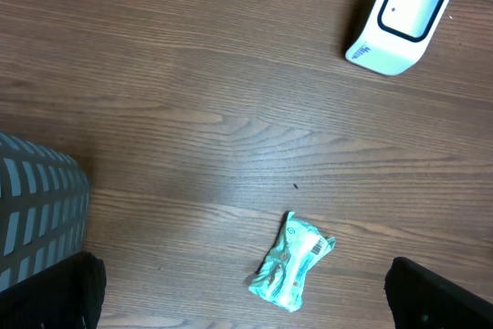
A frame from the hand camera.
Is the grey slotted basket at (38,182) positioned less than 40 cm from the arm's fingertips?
Yes
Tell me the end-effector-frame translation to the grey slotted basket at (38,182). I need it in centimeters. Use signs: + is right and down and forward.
[-15.3, 3.6, 12.2]
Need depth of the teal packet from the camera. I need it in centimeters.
39.6
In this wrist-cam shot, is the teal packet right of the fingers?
Yes
